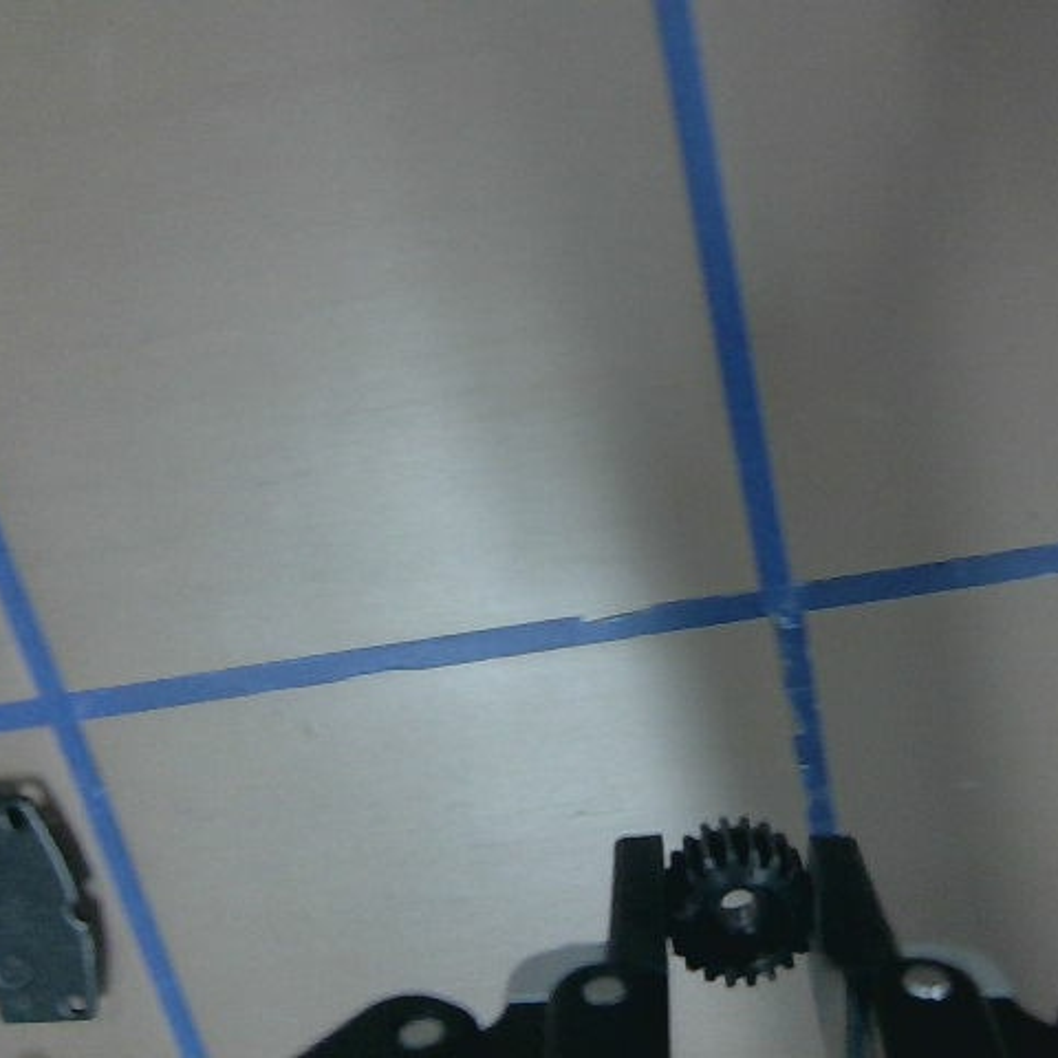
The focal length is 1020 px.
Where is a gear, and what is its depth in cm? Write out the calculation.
Pixel: (735, 887)
Opposite edges: (668, 901), (812, 901)
Size in pixels = 812 - 668 = 144 px
Real size ≈ 2.0 cm
Distance = focal length × real size / size in pixels = 1020 × 2.0 / 144 = 14.2 cm
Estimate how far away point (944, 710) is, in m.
0.330
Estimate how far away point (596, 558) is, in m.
0.317
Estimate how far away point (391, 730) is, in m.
0.335
